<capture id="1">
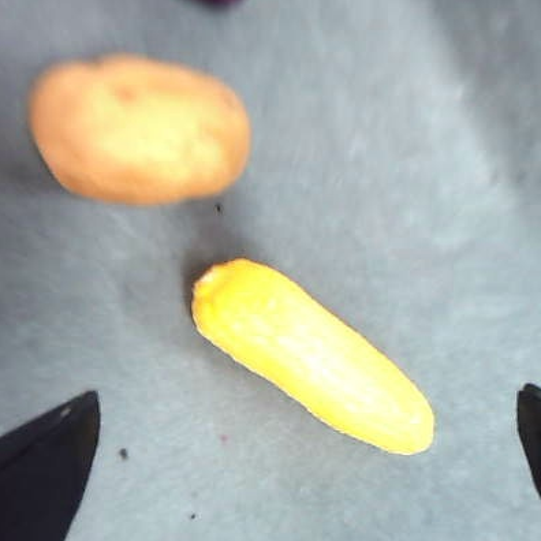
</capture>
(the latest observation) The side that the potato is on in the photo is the left.
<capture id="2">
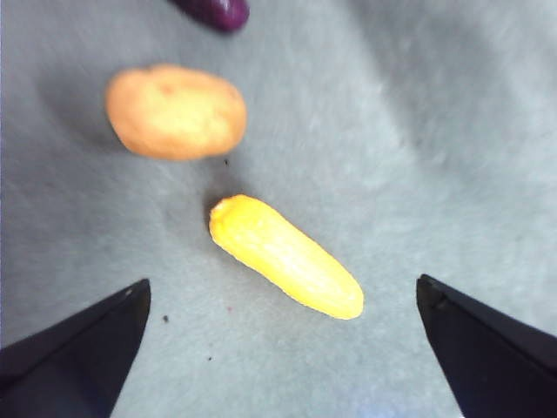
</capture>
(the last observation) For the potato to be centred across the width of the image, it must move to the right.
